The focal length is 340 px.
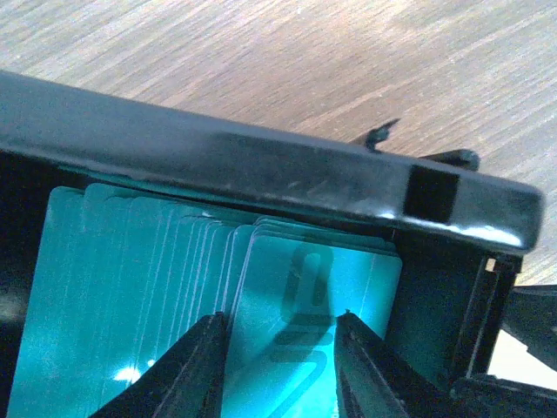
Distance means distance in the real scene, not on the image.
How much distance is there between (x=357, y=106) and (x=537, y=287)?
3.15 inches

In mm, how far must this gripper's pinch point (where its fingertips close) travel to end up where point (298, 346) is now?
8

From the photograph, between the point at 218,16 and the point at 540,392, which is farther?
the point at 218,16

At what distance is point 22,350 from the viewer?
0.10 meters

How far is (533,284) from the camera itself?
0.13 m

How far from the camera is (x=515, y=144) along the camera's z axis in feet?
0.42

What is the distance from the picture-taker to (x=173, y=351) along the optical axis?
0.231 ft

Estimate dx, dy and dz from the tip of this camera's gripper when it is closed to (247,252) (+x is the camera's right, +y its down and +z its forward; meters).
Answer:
(-0.009, -0.023, -0.002)

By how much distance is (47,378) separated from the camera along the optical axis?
9.6cm

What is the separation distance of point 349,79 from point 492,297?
8.4cm

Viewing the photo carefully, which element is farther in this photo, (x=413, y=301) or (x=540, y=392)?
(x=413, y=301)

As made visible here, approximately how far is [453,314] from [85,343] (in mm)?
100

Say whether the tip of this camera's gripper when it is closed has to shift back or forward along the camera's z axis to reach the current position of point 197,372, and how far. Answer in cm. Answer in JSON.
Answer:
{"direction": "back", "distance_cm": 2.7}

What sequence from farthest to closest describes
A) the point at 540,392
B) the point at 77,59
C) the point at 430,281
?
the point at 77,59 → the point at 430,281 → the point at 540,392

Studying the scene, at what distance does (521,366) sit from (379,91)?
122 mm

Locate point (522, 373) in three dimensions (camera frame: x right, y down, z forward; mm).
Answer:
(98, 64, 135)

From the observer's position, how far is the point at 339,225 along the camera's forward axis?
0.335ft

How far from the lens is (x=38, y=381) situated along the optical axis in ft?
0.32

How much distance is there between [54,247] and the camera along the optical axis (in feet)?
0.32

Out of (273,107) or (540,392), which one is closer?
(540,392)

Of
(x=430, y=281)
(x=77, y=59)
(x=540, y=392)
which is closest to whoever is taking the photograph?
(x=540, y=392)

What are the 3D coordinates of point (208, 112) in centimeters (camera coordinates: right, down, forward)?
(-2.4, -3.5, 12.0)

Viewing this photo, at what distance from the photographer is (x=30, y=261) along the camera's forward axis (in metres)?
0.11

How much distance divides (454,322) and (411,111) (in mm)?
76

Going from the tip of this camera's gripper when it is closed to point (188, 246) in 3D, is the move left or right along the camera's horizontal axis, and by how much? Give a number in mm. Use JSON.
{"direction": "left", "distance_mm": 26}

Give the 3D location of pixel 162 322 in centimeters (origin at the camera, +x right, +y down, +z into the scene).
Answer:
(-3.3, 3.1, 9.7)

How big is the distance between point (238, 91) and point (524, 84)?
0.350 feet
